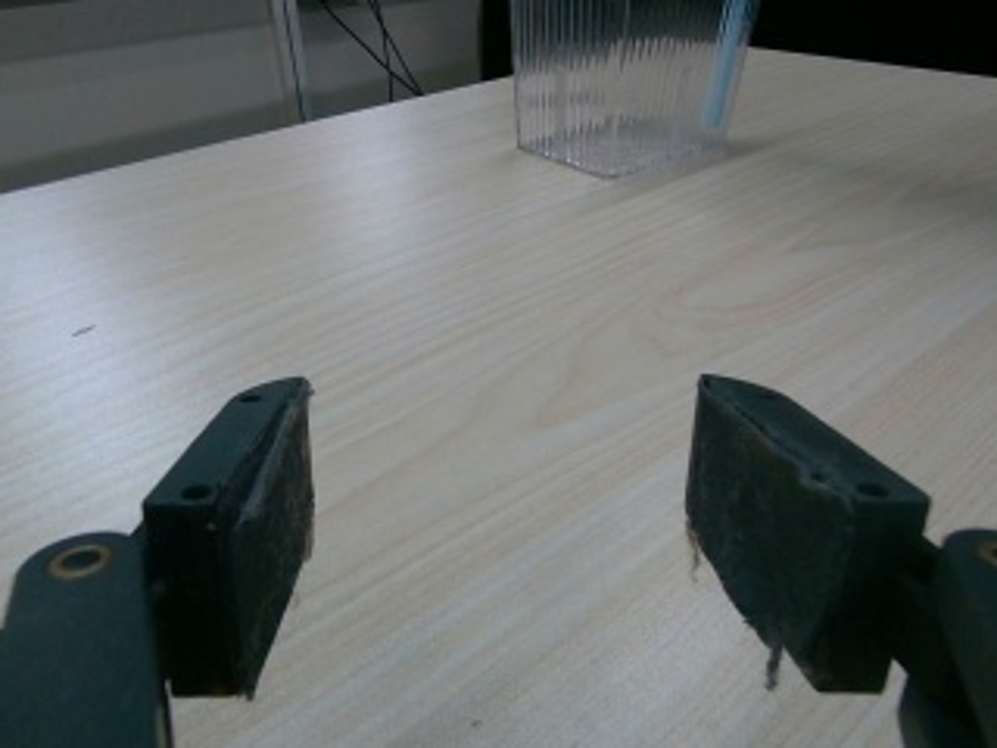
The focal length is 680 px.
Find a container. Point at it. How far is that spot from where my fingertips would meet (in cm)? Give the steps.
Where the fingertips would meet: pixel (506, 418), depth ~ 11.4 cm
Container: pixel (621, 82), depth ~ 32.1 cm
Ahead = object depth - fingertip depth = 32.1 - 11.4 = 20.7 cm
Right of the fingertips ~ 7.3 cm
Down from the fingertips ~ -14.7 cm
Distance = sqrt(ahead**2 + right**2 + down**2) = sqrt(20.7**2 + 7.3**2 + (-14.7)**2) = 26.4 cm
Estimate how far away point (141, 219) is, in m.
0.340
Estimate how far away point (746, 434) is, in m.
0.086
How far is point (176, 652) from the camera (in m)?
0.071
